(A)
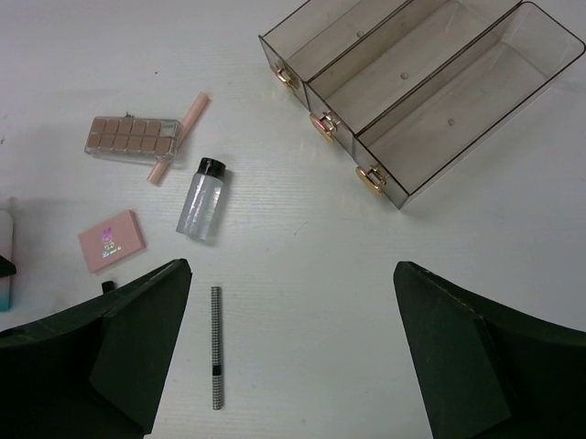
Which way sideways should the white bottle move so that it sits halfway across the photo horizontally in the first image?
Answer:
right
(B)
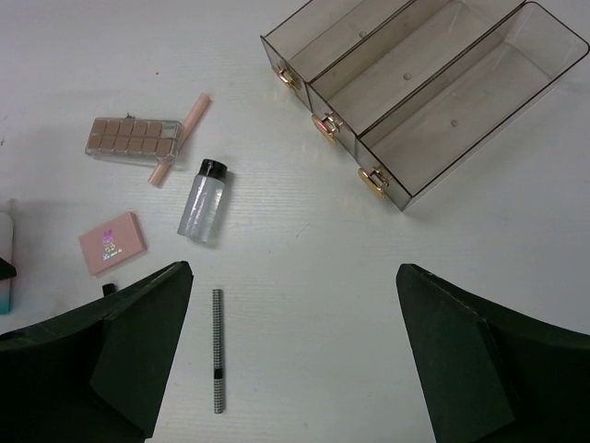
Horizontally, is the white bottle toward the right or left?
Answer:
left
